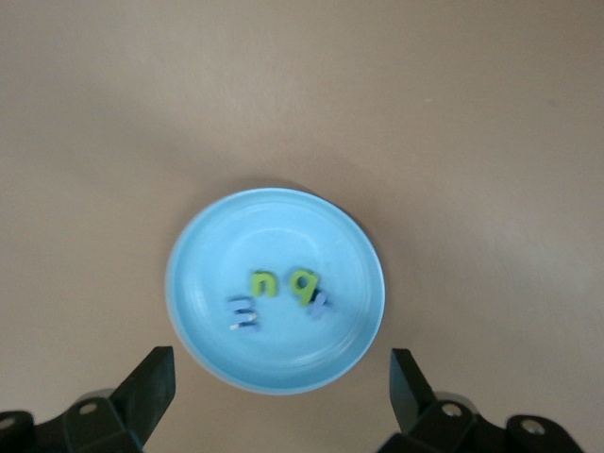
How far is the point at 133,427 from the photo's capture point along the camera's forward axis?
117 mm

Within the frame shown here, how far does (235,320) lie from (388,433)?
207 millimetres

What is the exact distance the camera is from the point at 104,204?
351 millimetres

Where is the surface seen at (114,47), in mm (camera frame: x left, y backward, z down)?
(168, -319, -161)

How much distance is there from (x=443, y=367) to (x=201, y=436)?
0.894ft

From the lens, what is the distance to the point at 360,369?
1.232 ft

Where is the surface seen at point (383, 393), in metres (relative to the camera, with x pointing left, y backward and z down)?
(-0.082, -0.379, 0.169)

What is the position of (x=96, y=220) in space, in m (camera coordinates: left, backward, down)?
(0.203, -0.355, -0.010)

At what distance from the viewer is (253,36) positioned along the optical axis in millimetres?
312

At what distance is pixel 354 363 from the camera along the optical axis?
0.34 m

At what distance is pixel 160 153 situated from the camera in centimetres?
33.8

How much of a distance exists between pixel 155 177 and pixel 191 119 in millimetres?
65

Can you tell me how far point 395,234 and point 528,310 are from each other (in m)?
0.15

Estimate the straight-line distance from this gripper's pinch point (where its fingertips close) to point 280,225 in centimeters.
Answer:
19.0

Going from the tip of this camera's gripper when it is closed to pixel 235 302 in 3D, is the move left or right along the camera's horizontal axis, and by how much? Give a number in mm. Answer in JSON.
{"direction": "left", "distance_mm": 57}

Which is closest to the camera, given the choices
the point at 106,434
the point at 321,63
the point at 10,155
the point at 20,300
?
the point at 106,434

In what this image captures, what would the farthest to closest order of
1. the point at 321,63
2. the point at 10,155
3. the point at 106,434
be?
the point at 10,155
the point at 321,63
the point at 106,434

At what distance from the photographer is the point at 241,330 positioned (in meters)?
0.36

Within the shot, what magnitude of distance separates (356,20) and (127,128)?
0.735ft

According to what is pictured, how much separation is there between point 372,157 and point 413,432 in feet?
0.88

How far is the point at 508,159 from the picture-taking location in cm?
32.4

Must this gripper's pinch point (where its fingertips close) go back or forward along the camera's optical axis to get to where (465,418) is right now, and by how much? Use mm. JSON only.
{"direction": "back", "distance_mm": 64}

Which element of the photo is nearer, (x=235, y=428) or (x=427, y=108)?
(x=427, y=108)

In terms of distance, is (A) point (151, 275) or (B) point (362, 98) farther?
(A) point (151, 275)

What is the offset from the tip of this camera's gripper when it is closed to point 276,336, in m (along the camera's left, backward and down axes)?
(0.018, -0.201, 0.043)

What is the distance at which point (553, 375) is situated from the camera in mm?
366

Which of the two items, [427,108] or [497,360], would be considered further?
[497,360]
